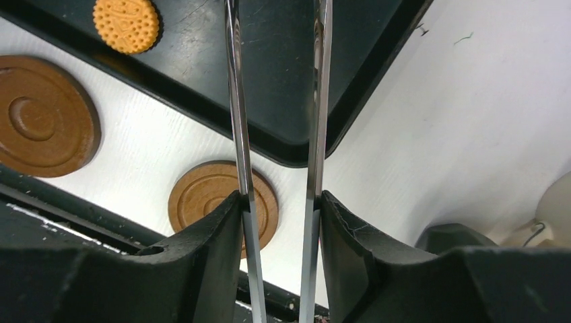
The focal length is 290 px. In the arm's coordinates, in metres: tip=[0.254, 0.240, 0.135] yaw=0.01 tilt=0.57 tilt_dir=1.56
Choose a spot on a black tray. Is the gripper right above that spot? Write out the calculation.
Black tray: at (177, 72)
Spot straight below the gripper: (281, 137)
Gap right in the picture ≈ -0.089 m
Gap up in the picture ≈ 0.059 m
Picture right, in the arm's axes = (cos(yaw), sin(yaw)) = (cos(0.01), sin(0.01)) = (1.000, 0.010)
Picture up, in the arm's axes = (-sin(yaw), cos(yaw)) = (-0.010, 1.000)
Move = gap right × picture right + gap up × picture up = -0.089 × (1.000, 0.010) + 0.059 × (-0.010, 1.000) = (-0.090, 0.058) m
New position = tip + move = (0.254, 0.240) + (-0.090, 0.058) = (0.164, 0.298) m
Distance to move = √((-0.090)² + 0.058²) = 0.107 m
Lined up (within 0.02 m)? 0.107 ≥ 0.02, so no
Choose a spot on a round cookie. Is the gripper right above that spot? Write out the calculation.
Round cookie: at (50, 130)
Spot straight below the gripper: (281, 137)
Gap right in the picture ≈ -0.209 m
Gap up in the picture ≈ 0.009 m
Picture right, in the arm's axes = (cos(yaw), sin(yaw)) = (cos(0.01), sin(0.01)) = (1.000, 0.010)
Picture up, in the arm's axes = (-sin(yaw), cos(yaw)) = (-0.010, 1.000)
Move = gap right × picture right + gap up × picture up = -0.209 × (1.000, 0.010) + 0.009 × (-0.010, 1.000) = (-0.209, 0.007) m
New position = tip + move = (0.254, 0.240) + (-0.209, 0.007) = (0.045, 0.247) m
Distance to move = √((-0.209)² + 0.007²) = 0.209 m
Lined up (within 0.02 m)? 0.209 ≥ 0.02, so no
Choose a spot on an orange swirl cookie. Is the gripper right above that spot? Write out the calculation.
Orange swirl cookie: at (125, 18)
Spot straight below the gripper: (281, 137)
Gap right in the picture ≈ -0.121 m
Gap up in the picture ≈ 0.099 m
Picture right, in the arm's axes = (cos(yaw), sin(yaw)) = (cos(0.01), sin(0.01)) = (1.000, 0.010)
Picture up, in the arm's axes = (-sin(yaw), cos(yaw)) = (-0.010, 1.000)
Move = gap right × picture right + gap up × picture up = -0.121 × (1.000, 0.010) + 0.099 × (-0.010, 1.000) = (-0.122, 0.098) m
New position = tip + move = (0.254, 0.240) + (-0.122, 0.098) = (0.132, 0.338) m
Distance to move = √((-0.122)² + 0.098²) = 0.156 m
Lined up (within 0.02 m)? 0.156 ≥ 0.02, so no
